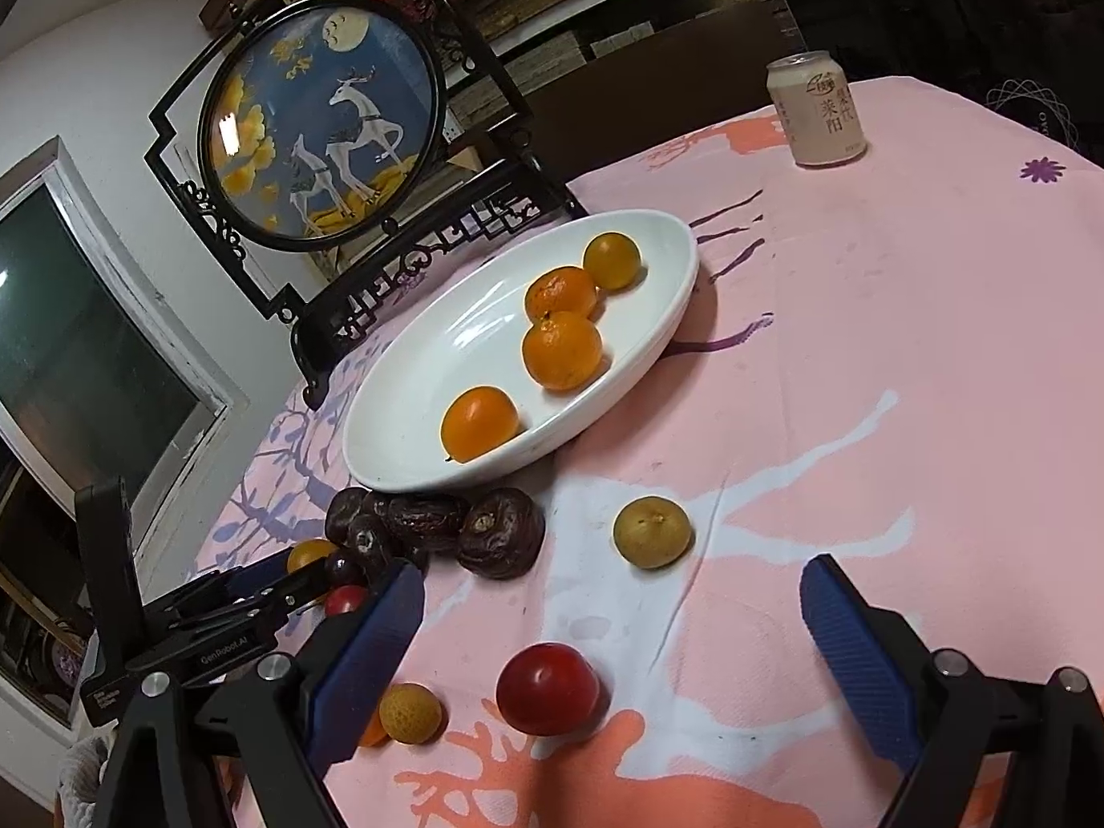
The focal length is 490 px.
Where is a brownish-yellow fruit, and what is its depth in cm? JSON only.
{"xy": [653, 533], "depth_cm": 15.9}
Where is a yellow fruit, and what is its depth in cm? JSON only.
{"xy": [412, 713], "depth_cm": 15.0}
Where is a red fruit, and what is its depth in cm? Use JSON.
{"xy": [548, 687], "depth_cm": 12.8}
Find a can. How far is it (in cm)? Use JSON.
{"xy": [819, 112], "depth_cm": 29.1}
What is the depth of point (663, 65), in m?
0.884
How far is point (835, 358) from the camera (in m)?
0.193
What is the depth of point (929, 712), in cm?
5.9
